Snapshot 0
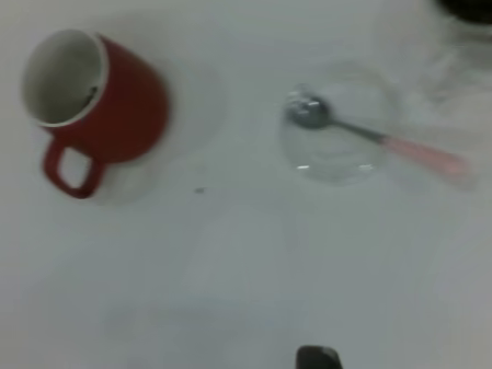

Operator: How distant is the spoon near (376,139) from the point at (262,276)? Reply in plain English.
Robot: Roughly 12.8 centimetres in a straight line.
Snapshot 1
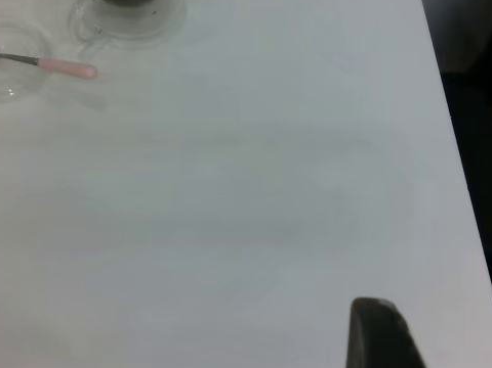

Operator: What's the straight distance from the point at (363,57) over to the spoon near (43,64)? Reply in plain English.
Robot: That's roughly 29.3 centimetres.
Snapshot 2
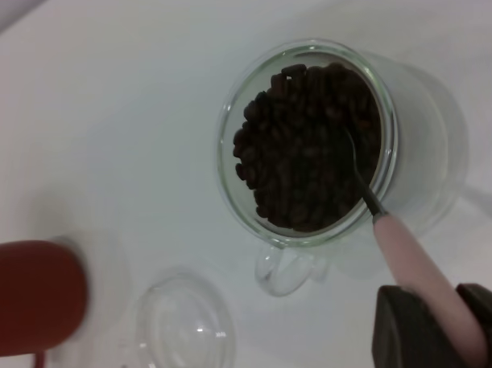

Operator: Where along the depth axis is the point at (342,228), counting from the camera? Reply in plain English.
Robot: Maybe 20.6 centimetres.
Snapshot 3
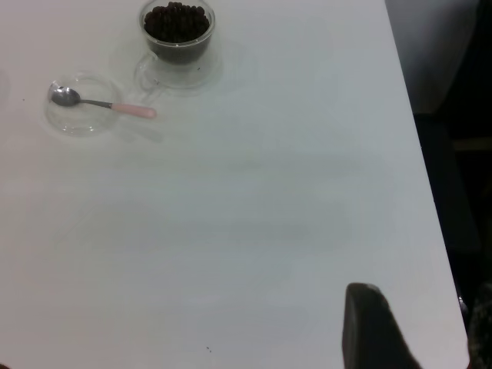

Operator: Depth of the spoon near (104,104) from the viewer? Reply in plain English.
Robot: I'd say 56.0 centimetres.
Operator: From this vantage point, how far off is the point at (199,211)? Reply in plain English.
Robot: It's about 50.3 centimetres away.
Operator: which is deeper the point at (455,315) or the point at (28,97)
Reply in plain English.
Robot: The point at (28,97) is the more distant one.
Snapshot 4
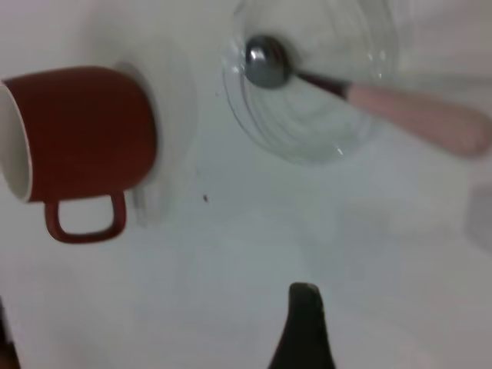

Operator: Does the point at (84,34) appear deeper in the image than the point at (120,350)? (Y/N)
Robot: N
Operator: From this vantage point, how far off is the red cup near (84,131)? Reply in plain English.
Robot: Maybe 29.4 centimetres.
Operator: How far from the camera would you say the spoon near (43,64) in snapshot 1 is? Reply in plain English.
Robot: 53.8 centimetres, roughly.
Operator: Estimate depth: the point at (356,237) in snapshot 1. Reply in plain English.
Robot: It's 50.6 centimetres away.
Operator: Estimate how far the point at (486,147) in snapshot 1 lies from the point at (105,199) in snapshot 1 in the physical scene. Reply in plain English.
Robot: My estimate is 52.4 centimetres.
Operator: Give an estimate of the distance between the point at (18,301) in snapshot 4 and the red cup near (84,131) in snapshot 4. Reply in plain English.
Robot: Close to 54.4 centimetres.
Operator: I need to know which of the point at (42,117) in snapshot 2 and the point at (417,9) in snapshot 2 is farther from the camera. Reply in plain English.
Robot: The more distant is the point at (42,117) in snapshot 2.
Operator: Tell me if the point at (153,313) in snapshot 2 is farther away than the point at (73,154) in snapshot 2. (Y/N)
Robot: N
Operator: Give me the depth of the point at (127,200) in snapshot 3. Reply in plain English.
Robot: Roughly 50.5 centimetres from the viewpoint.
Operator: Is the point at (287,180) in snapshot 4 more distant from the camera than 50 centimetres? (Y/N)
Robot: N
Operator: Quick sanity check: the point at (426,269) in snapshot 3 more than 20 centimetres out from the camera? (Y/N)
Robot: Y
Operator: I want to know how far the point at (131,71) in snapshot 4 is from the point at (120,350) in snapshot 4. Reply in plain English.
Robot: Straight line: 27.9 centimetres.
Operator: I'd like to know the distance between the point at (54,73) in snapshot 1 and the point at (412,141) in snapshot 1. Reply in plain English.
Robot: Around 32.1 centimetres.
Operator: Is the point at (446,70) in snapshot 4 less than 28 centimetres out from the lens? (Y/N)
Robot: Y
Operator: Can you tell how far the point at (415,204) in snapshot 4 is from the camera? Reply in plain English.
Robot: 19.8 centimetres, roughly.
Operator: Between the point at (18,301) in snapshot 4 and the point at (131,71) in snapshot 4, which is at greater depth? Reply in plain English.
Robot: The point at (18,301) in snapshot 4 is farther.
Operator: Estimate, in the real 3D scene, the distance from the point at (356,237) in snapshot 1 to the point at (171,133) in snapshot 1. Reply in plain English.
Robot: I get 17.7 centimetres.
